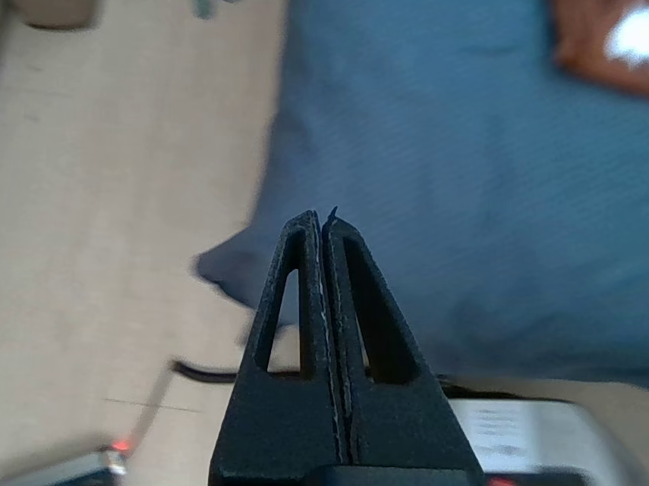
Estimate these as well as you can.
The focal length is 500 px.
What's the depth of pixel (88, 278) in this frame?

1031 millimetres

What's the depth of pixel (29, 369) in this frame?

969 millimetres

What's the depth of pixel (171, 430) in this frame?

928 millimetres

